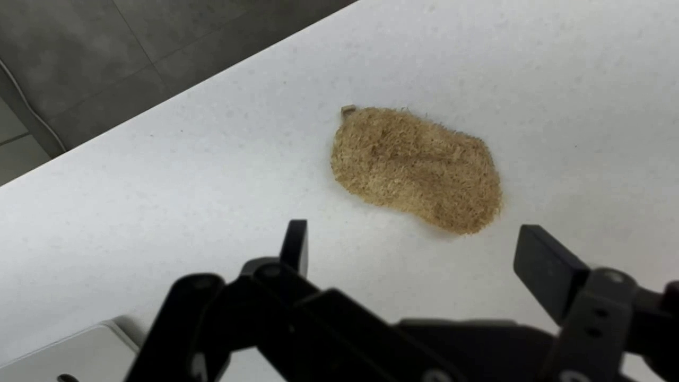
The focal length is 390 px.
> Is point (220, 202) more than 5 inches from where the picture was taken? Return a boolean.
true
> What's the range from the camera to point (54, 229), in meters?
approx. 0.337 meters
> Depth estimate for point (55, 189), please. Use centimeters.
approx. 32.0 centimeters
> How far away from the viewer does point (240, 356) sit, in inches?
approx. 15.2 inches
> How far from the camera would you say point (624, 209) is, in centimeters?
approx. 30.3 centimeters
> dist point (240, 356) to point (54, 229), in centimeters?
approx. 20.3 centimeters
